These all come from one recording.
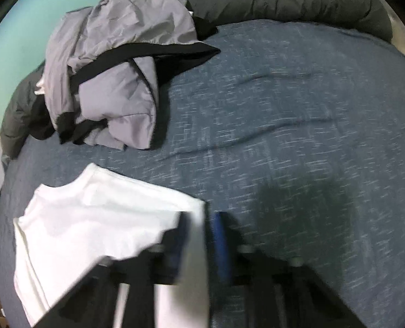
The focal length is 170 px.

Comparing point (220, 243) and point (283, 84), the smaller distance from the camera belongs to point (220, 243).
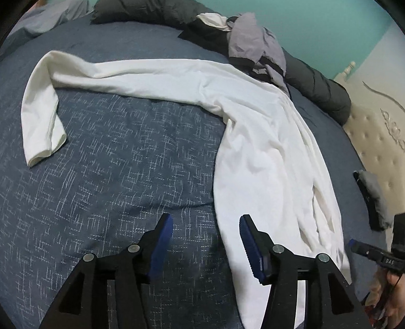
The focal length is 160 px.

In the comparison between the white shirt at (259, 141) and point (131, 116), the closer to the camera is point (131, 116).
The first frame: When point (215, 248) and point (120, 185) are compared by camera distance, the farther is point (120, 185).
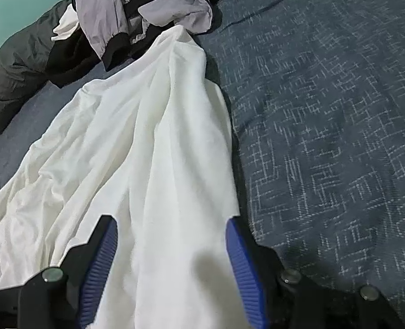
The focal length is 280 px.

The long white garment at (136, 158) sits 24.4 centimetres from the camera.
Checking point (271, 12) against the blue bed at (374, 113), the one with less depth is the blue bed at (374, 113).
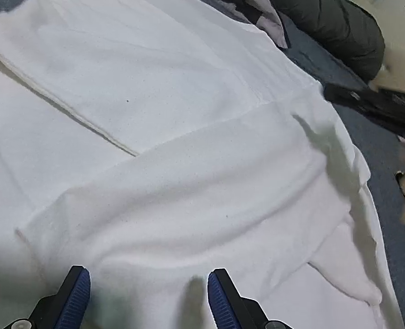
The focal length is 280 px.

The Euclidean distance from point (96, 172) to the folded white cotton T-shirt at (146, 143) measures 3.6 centimetres.
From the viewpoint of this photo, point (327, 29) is 83.0 centimetres away.
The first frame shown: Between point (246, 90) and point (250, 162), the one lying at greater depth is point (246, 90).
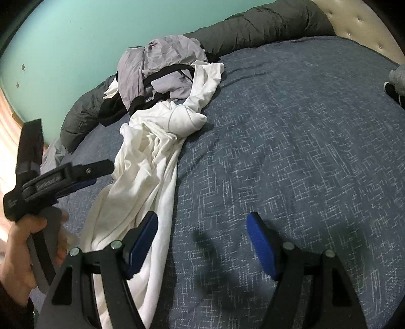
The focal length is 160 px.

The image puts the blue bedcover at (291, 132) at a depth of 17.0 centimetres.
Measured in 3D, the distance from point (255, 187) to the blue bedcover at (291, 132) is 9.2 centimetres.
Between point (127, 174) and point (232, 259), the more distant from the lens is point (127, 174).
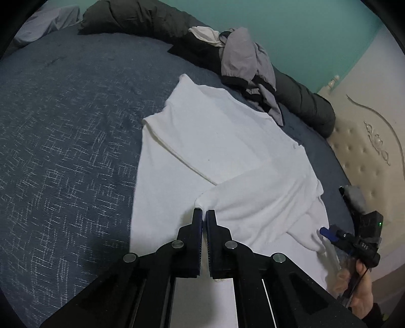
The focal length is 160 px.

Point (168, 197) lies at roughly 15.7 centimetres from the camera.
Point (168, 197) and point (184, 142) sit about 8.1 centimetres from each other.
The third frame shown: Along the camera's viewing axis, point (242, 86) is 27.1 centimetres out.
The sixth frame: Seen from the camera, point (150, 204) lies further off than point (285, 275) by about 9.5 centimetres.
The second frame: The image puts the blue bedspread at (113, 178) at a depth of 15.0 centimetres.
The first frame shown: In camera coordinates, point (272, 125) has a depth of 14.4 centimetres.
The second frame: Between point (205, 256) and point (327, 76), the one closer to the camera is point (205, 256).
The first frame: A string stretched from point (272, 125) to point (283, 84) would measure 7.0 centimetres.
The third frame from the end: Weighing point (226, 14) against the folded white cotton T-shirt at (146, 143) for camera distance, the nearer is the folded white cotton T-shirt at (146, 143).
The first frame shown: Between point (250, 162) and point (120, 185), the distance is 12.2 centimetres.
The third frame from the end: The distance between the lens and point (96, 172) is 12.6 centimetres.
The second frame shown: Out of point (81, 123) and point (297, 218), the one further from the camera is point (297, 218).
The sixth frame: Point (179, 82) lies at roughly 27.8 centimetres from the camera.
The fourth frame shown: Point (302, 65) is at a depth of 54.3 centimetres.
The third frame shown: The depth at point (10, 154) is 59.4 centimetres.
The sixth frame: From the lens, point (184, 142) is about 20.3 centimetres away.
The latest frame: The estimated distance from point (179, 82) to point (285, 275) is 33.3 centimetres.
